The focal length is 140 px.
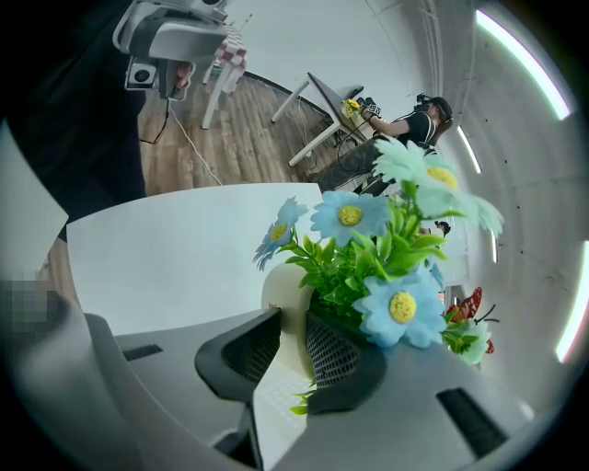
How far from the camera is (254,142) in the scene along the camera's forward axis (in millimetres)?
1245

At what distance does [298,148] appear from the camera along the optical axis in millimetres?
1662

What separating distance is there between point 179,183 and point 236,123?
0.951 m

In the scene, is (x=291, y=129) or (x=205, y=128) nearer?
(x=205, y=128)

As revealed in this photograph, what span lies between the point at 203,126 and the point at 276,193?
1.340m

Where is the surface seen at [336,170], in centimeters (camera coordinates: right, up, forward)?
(37.8, 61.4, 115.1)

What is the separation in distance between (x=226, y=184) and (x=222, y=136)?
1.803 ft

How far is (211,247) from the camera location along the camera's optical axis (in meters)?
0.218

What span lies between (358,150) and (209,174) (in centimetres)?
117.8

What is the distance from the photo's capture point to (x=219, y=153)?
991mm

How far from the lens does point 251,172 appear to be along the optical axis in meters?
1.149

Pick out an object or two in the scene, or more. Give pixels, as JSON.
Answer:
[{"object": "cream pot", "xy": [281, 289]}]

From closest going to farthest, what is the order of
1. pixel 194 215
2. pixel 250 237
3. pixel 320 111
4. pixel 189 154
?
1. pixel 194 215
2. pixel 250 237
3. pixel 189 154
4. pixel 320 111

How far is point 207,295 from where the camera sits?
19.9 cm

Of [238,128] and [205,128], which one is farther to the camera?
[238,128]

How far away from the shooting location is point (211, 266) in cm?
21.3

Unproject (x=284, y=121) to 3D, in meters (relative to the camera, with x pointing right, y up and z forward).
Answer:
(-0.141, 1.684, 1.650)

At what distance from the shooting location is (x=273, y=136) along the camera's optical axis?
1439 mm
